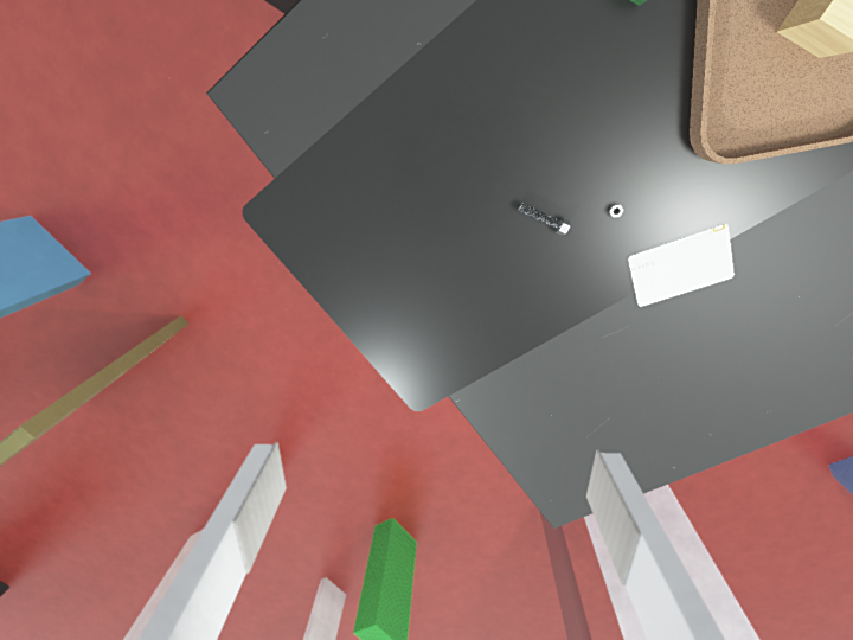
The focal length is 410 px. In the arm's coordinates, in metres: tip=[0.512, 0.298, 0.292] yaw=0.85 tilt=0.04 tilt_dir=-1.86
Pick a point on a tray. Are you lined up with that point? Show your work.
Tray: pixel (763, 85)
Spot straight below the gripper: (450, 226)
Offset right in the picture ≈ 0.239 m
Offset up in the picture ≈ 0.113 m
Picture right, in the arm's axes = (cos(yaw), sin(yaw)) = (cos(0.85), sin(0.85)) = (0.660, 0.751)
Picture up, in the arm's axes = (-sin(yaw), cos(yaw)) = (-0.751, 0.660)
Move = offset right × picture right + offset up × picture up = 0.239 × (0.660, 0.751) + 0.113 × (-0.751, 0.660) = (0.073, 0.254) m
Goal = tip + move = (0.512, 0.298) + (0.073, 0.254) = (0.585, 0.552) m
Length of the move = √(0.073² + 0.254²) = 0.264 m
Lined up (within 0.02 m)? 0.264 ≥ 0.02, so no
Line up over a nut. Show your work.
Nut: pixel (619, 212)
Spot straight below the gripper: (450, 226)
Offset right in the picture ≈ 0.149 m
Offset up in the picture ≈ 0.015 m
Picture right, in the arm's axes = (cos(yaw), sin(yaw)) = (cos(0.85), sin(0.85)) = (0.660, 0.751)
Picture up, in the arm's axes = (-sin(yaw), cos(yaw)) = (-0.751, 0.660)
Move = offset right × picture right + offset up × picture up = 0.149 × (0.660, 0.751) + 0.015 × (-0.751, 0.660) = (0.087, 0.122) m
Goal = tip + move = (0.512, 0.298) + (0.087, 0.122) = (0.599, 0.420) m
Length of the move = √(0.087² + 0.122²) = 0.150 m
Already lined up (within 0.02 m)? 0.150 ≥ 0.02, so no
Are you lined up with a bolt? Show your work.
Bolt: pixel (546, 218)
Spot straight below the gripper: (450, 226)
Offset right in the picture ≈ 0.085 m
Offset up in the picture ≈ 0.011 m
Picture right, in the arm's axes = (cos(yaw), sin(yaw)) = (cos(0.85), sin(0.85)) = (0.660, 0.751)
Picture up, in the arm's axes = (-sin(yaw), cos(yaw)) = (-0.751, 0.660)
Move = offset right × picture right + offset up × picture up = 0.085 × (0.660, 0.751) + 0.011 × (-0.751, 0.660) = (0.048, 0.071) m
Goal = tip + move = (0.512, 0.298) + (0.048, 0.071) = (0.560, 0.369) m
Length of the move = √(0.048² + 0.071²) = 0.086 m
Lined up (within 0.02 m)? 0.086 ≥ 0.02, so no
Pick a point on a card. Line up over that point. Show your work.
Card: pixel (682, 266)
Spot straight below the gripper: (450, 226)
Offset right in the picture ≈ 0.217 m
Offset up in the picture ≈ -0.033 m
Picture right, in the arm's axes = (cos(yaw), sin(yaw)) = (cos(0.85), sin(0.85)) = (0.660, 0.751)
Picture up, in the arm's axes = (-sin(yaw), cos(yaw)) = (-0.751, 0.660)
Move = offset right × picture right + offset up × picture up = 0.217 × (0.660, 0.751) + (-0.033) × (-0.751, 0.660) = (0.168, 0.141) m
Goal = tip + move = (0.512, 0.298) + (0.168, 0.141) = (0.680, 0.439) m
Length of the move = √(0.168² + 0.141²) = 0.219 m
Already lined up (within 0.02 m)? 0.219 ≥ 0.02, so no
